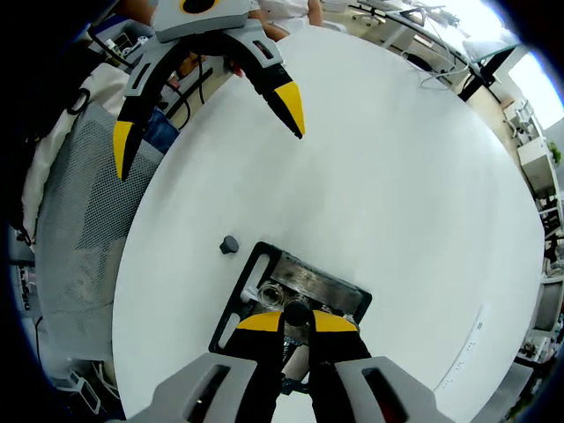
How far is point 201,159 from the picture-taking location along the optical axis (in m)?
0.206

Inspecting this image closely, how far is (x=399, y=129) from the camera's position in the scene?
213 millimetres

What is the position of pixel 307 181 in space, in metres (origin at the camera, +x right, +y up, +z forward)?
(0.017, 0.047, 0.201)

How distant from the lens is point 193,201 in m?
0.199

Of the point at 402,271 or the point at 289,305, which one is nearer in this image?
the point at 289,305

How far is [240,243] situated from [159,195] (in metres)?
0.134

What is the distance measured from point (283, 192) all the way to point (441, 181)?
227 millimetres

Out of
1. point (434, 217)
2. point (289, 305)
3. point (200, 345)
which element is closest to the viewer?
point (289, 305)

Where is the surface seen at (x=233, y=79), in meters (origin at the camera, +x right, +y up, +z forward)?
(-0.094, 0.236, 0.228)

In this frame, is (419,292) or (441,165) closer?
(419,292)

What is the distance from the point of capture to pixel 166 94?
0.873 metres

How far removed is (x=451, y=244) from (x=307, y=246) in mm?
208

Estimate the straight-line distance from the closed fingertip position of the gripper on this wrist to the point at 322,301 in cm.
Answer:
2.6

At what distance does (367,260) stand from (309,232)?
0.070m

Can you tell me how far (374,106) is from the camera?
21.8 centimetres

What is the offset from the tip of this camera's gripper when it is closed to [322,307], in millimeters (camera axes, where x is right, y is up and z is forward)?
(22, -6, 14)

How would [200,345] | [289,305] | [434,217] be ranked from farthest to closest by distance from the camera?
[434,217] > [200,345] > [289,305]

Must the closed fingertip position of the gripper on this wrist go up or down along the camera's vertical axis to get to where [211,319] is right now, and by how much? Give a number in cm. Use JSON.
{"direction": "down", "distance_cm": 4.8}

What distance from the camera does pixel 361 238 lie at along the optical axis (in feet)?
0.629

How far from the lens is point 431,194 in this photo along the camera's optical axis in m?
0.199

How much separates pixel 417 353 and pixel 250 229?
0.283 m

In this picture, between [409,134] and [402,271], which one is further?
[409,134]

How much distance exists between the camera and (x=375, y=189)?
19.9 centimetres

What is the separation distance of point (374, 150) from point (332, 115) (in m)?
0.071

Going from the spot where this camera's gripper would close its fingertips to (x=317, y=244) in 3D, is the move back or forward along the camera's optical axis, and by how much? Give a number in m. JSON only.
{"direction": "forward", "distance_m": 0.066}

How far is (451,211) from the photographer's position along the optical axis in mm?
196

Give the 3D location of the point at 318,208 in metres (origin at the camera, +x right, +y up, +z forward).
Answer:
(0.029, 0.016, 0.197)
